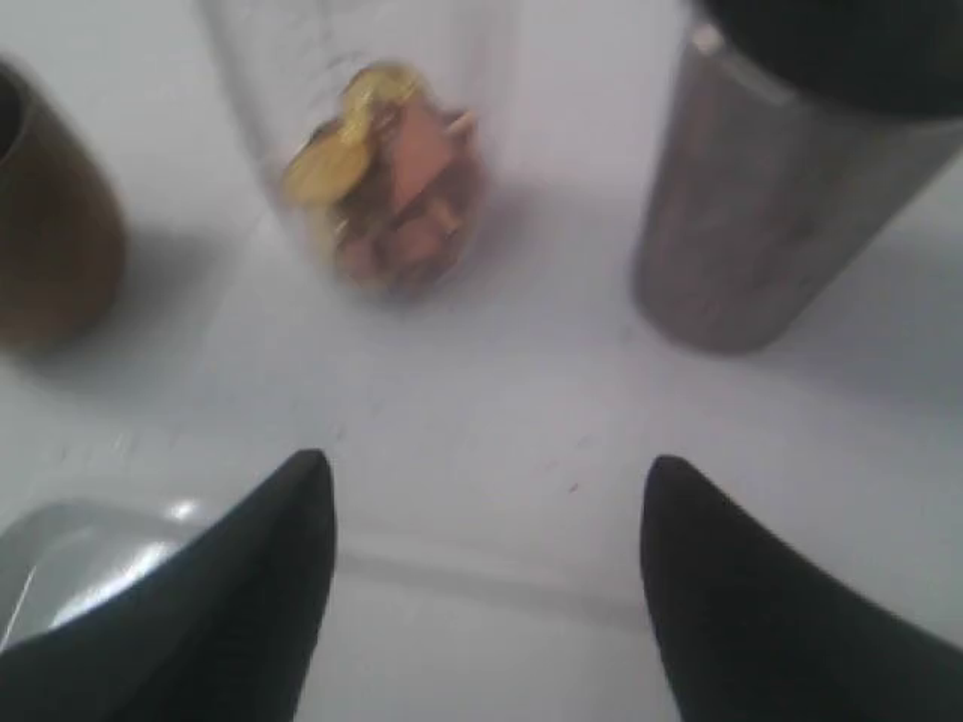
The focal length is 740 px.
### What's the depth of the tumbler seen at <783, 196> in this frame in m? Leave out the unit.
0.190

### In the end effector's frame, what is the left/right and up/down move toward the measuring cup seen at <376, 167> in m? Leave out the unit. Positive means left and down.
(0.032, -0.040)

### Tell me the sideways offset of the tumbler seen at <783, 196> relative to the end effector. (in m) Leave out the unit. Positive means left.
-0.077

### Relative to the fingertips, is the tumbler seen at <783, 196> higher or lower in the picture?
Higher

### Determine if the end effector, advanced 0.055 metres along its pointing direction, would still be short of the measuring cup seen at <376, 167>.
Yes

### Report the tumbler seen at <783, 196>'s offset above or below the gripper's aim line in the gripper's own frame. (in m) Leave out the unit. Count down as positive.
-0.039

